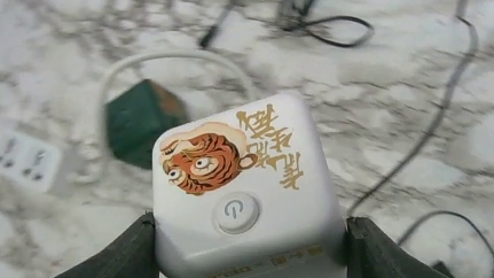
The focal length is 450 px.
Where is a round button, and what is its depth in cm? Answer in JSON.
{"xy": [236, 210], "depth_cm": 12.7}
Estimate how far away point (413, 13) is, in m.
0.370
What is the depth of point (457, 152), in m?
0.333
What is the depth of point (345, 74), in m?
0.381
